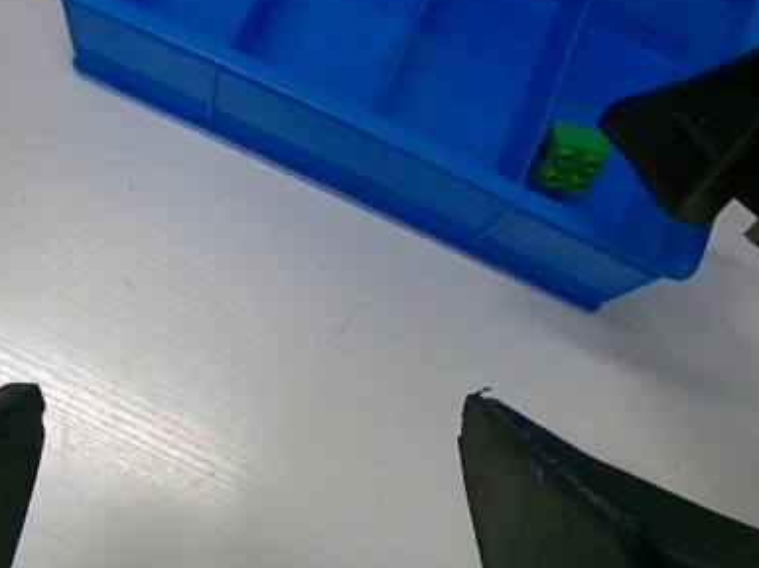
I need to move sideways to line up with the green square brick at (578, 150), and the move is 17.2 cm right.
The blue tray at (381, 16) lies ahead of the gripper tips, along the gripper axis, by 36.2 cm.
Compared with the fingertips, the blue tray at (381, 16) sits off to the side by 6.6 cm right.
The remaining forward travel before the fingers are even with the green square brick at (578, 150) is 26.8 cm.
